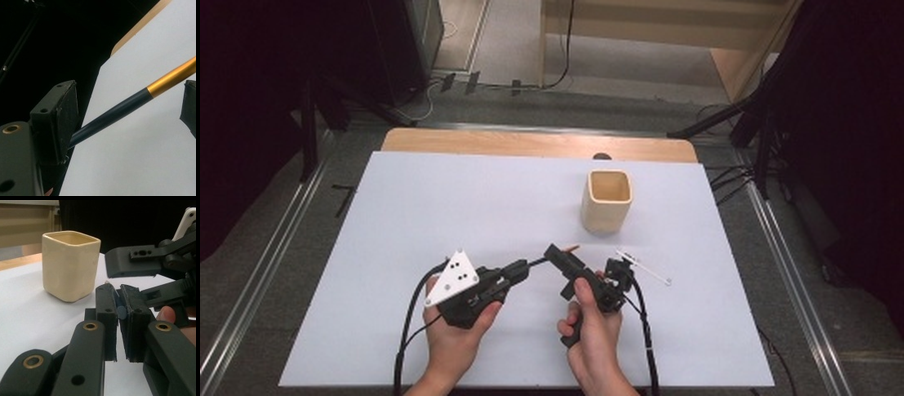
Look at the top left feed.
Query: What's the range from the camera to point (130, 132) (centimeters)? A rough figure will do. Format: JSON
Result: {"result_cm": 29}
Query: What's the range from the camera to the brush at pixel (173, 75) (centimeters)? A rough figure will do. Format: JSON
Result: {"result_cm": 9}
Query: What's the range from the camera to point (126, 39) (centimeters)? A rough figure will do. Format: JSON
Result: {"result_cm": 56}
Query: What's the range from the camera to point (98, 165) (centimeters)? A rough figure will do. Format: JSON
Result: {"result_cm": 35}
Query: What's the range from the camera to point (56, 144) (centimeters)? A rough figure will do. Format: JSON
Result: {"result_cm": 8}
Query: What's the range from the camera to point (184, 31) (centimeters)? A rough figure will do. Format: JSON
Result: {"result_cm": 27}
